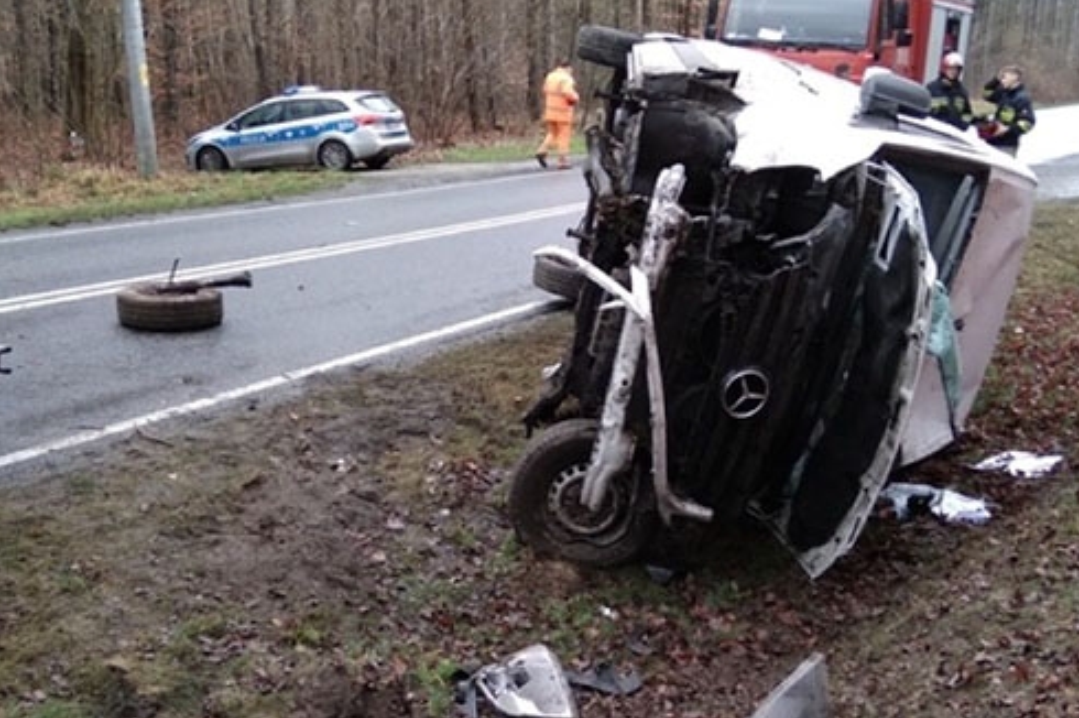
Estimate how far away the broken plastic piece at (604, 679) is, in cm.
405.5
